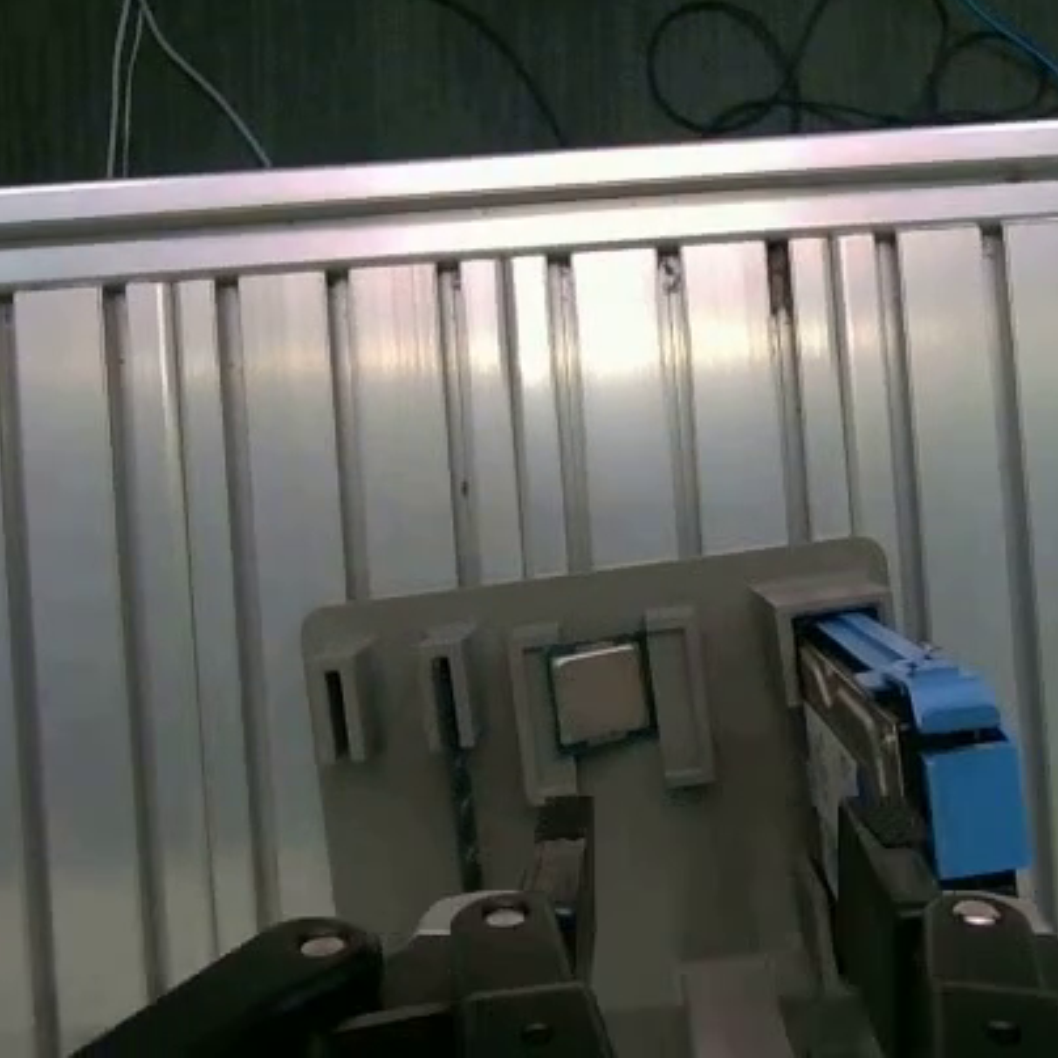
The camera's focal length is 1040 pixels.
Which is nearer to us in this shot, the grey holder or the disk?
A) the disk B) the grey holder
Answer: A
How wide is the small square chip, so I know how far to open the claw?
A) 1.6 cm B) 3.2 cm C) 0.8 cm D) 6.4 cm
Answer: B
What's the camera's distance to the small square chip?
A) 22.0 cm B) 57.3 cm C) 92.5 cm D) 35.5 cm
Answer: D
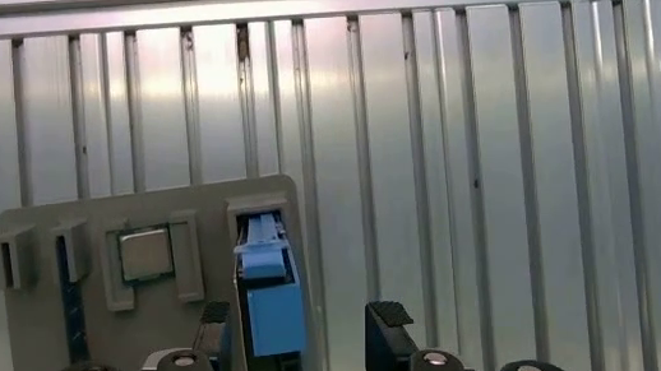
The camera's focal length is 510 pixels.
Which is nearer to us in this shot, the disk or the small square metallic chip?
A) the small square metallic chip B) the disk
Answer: B
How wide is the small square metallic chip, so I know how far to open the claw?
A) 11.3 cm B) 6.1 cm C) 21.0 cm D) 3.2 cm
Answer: D
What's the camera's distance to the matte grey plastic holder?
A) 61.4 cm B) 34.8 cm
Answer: B
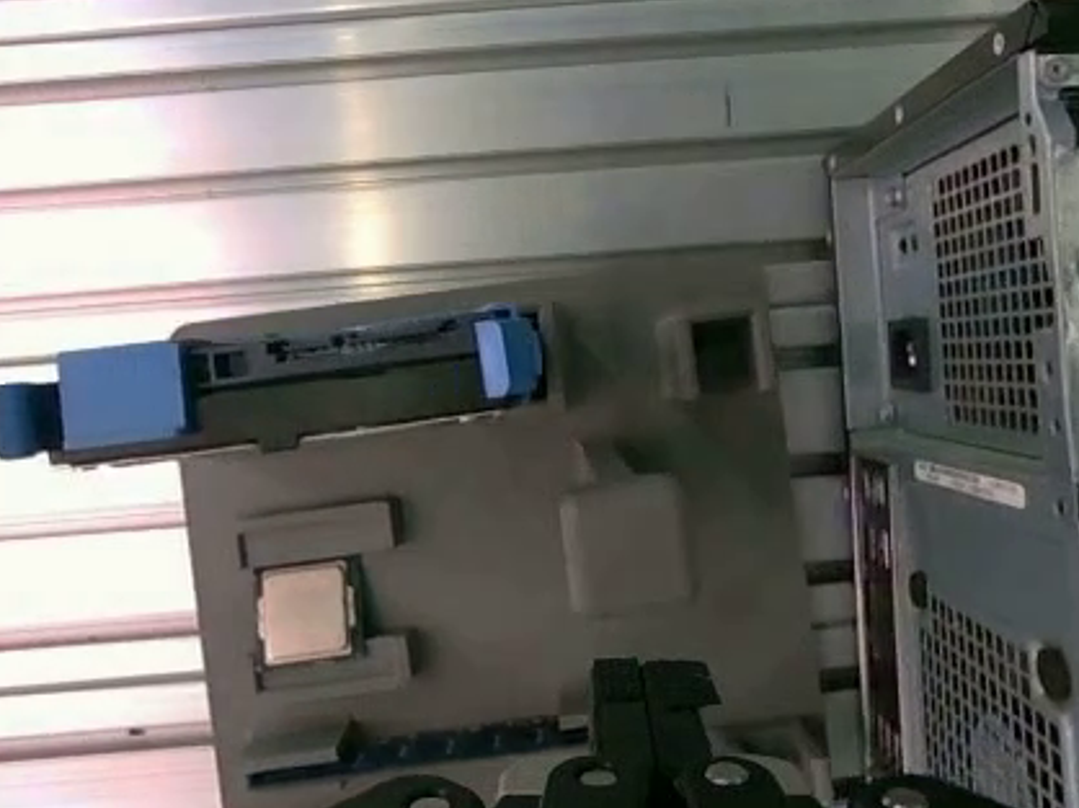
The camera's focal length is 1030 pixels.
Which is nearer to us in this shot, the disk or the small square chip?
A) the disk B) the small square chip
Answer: A
